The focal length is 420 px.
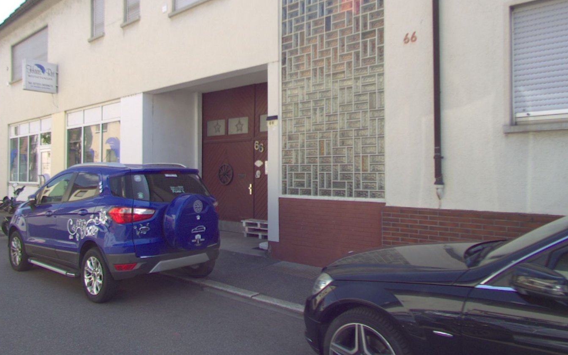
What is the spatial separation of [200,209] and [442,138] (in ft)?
10.1

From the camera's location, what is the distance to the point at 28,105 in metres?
14.2

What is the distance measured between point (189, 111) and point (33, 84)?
5314mm

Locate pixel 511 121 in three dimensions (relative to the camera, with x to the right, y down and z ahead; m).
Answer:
(2.55, -0.61, 4.88)

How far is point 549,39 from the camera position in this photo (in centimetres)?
478

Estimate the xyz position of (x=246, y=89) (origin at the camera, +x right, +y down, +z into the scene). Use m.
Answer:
(-0.92, -2.08, 10.08)

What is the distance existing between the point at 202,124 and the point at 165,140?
123cm

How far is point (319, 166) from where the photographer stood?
674cm

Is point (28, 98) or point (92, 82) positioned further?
point (28, 98)

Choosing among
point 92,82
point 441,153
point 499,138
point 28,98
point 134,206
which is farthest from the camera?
point 28,98

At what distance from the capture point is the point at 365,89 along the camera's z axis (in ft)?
21.5

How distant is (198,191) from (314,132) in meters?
2.11

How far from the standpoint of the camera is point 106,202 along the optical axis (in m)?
4.79

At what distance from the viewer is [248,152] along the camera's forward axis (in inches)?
395

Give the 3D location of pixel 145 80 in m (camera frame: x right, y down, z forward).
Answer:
(-3.25, -2.21, 9.59)

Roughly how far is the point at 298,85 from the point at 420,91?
7.20 ft

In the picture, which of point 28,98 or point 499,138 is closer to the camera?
point 499,138

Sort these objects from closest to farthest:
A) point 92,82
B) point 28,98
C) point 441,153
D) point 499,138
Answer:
point 499,138 < point 441,153 < point 92,82 < point 28,98

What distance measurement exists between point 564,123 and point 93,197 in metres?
5.72

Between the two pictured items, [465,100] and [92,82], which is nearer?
[465,100]

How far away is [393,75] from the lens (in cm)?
576

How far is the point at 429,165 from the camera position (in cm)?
550

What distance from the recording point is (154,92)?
9.83 meters
